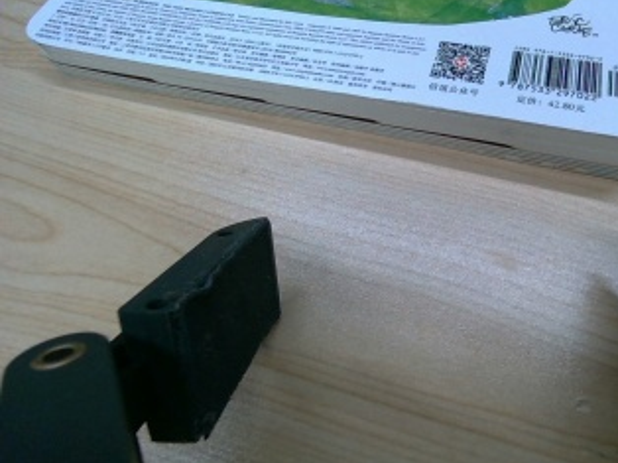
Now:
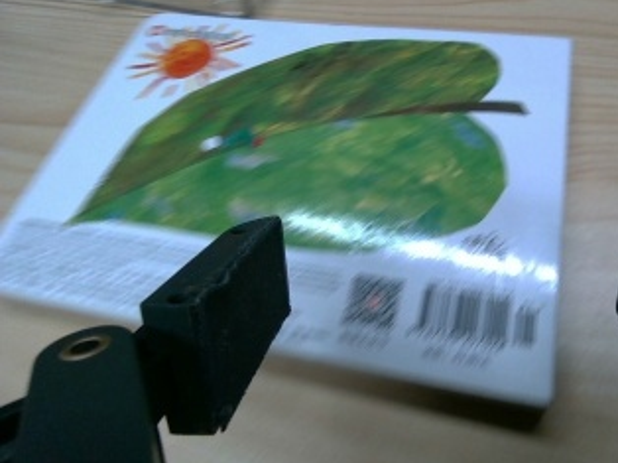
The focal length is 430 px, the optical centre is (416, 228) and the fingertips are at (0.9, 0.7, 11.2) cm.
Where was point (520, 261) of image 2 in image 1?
[608, 35]
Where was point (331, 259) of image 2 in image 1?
[414, 29]
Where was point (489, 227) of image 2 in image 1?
[572, 10]
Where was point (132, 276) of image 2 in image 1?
[204, 37]
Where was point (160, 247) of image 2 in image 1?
[233, 15]
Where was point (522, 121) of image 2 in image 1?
out of view
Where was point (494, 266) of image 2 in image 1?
[581, 40]
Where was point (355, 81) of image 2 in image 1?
out of view
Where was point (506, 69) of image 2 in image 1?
out of view
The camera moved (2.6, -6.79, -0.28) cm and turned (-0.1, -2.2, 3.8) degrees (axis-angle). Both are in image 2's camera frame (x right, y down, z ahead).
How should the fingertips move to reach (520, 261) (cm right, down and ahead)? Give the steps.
Same point in image 1: (608, 35)
Lens distortion: small
With the camera's turn undone = (608, 35) rotated by (0.1, 2.2, -3.8) degrees = (615, 18)
Shift in y = 18 - 261 = -243 px
Pixels from centre = 18 - 228 = -210 px
Depth = (focal length * move down - pixels from centre * move ahead) / shift = (430 * (-6.79) - (-210) * (-0.28)) / (-243) = (-2919.7 - 58.8) / (-243) = -2978.5 / (-243) = 12.3 cm
Right of the camera = (x - centre x) * depth / focal length = (520 - 416) * 12.3 / 430 = 3.0 cm
Down from the camera = (y - centre y) * depth / focal length = (261 - 228) * 12.3 / 430 = 0.9 cm
From the fingertips = (right, down, depth) - fingertips = (3.0, 0.9, 12.3) - (0.9, 0.7, 11.2) = (2.1, 0.2, 1.1) cm
Between the fingers? maybe
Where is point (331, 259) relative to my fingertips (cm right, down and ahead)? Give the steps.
Same point in image 1: (414, 29)
Lens distortion: small
With the camera's turn undone = (414, 29) rotated by (0.1, 2.2, -3.8) degrees = (417, 28)
Shift in y = 28 - 259 = -231 px
Pixels from centre = 28 - 228 = -200 px
Depth = (focal length * move down - pixels from centre * move ahead) / shift = (430 * (-6.79) - (-200) * (-0.28)) / (-231) = (-2919.7 - 56) / (-231) = -2975.7 / (-231) = 12.9 cm
Right of the camera = (x - centre x) * depth / focal length = (331 - 416) * 12.9 / 430 = -2.5 cm
Down from the camera = (y - centre y) * depth / focal length = (259 - 228) * 12.9 / 430 = 0.9 cm
From the fingertips = (right, down, depth) - fingertips = (-2.5, 0.9, 12.9) - (0.9, 0.7, 11.2) = (-3.4, 0.2, 1.7) cm
Between the fingers? no
